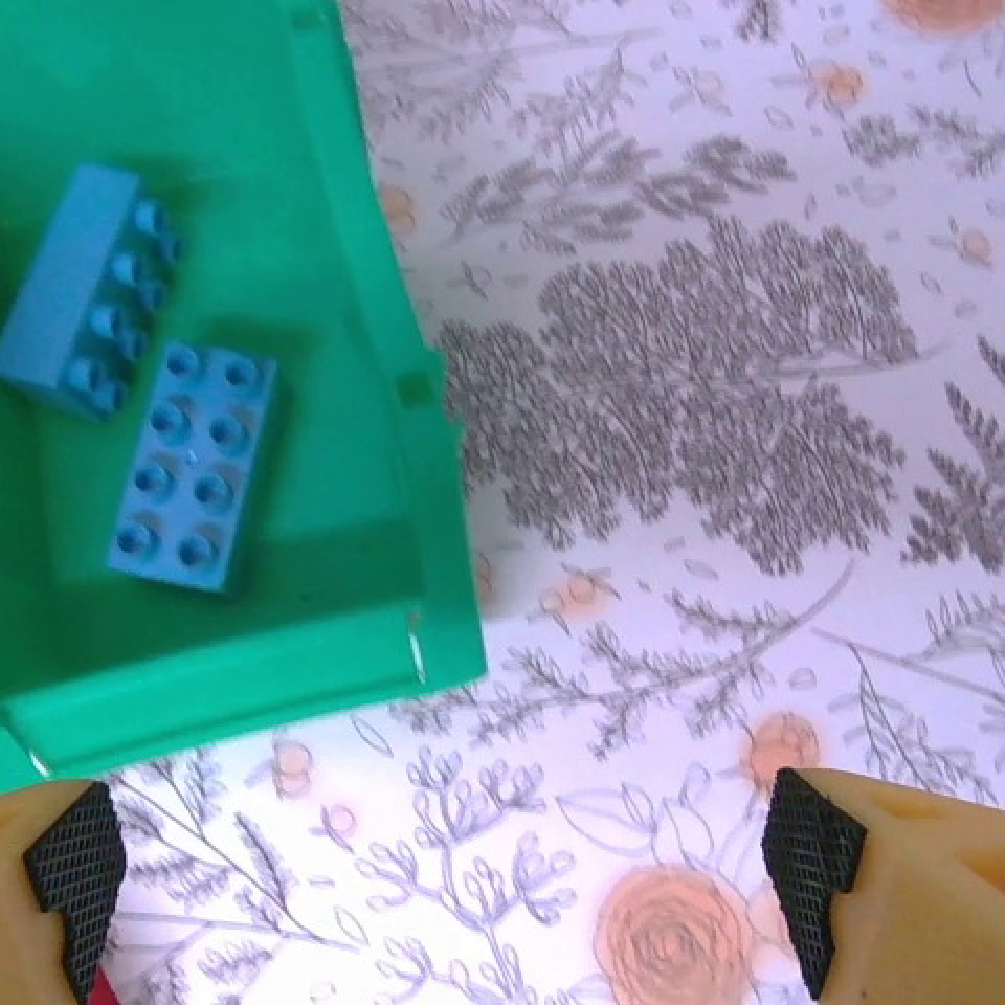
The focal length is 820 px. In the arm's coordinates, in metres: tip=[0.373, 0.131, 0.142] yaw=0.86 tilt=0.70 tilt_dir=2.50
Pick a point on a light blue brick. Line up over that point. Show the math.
Light blue brick: pixel (72, 346)
Spot straight below the gripper: (465, 758)
Error right in the image ≈ -0.097 m
Error up in the image ≈ 0.104 m
Image right, in the arm's axes = (cos(yaw), sin(yaw)) = (cos(0.86), sin(0.86)) = (0.652, 0.758)
Image up, in the arm's axes = (-sin(yaw), cos(yaw)) = (-0.758, 0.652)
Move = error right * image right + error up * image up = -0.097 * (0.652, 0.758) + 0.104 * (-0.758, 0.652) = (-0.142, -0.006) m
New position = tip + move = (0.373, 0.131) + (-0.142, -0.006) = (0.231, 0.125) m
Length of the move = sqrt((-0.142)^2 + (-0.006)^2) = 0.142 m
Lined up to begin with (within 0.02 m)? 0.142 >= 0.02, so no
